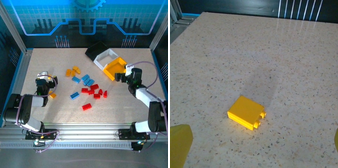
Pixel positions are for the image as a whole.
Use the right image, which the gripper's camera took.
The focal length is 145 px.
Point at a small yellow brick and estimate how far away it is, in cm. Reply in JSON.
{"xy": [246, 111], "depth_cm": 18.6}
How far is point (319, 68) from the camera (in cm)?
27.2
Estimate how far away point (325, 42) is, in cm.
33.6
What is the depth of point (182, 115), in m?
0.20
